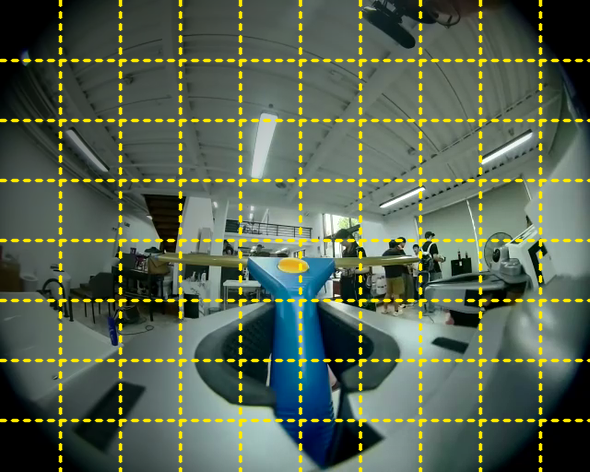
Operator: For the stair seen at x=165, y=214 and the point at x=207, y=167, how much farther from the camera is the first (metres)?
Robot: The range offset of the stair seen at x=165, y=214 beyond the point at x=207, y=167 is 1.13 m.
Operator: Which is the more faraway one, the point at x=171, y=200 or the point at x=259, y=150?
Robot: Of the point at x=171, y=200 and the point at x=259, y=150, the more distant from the viewpoint is the point at x=171, y=200.
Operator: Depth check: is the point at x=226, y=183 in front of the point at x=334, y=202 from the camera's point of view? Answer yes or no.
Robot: yes
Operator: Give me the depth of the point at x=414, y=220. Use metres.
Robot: The distance between the lens and the point at x=414, y=220 is 3.83 m.
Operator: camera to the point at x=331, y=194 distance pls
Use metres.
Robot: The depth of the point at x=331, y=194 is 3.77 m.
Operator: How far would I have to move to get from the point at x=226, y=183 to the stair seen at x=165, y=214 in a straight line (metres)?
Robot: The distance of the point at x=226, y=183 from the stair seen at x=165, y=214 is about 2.34 m.
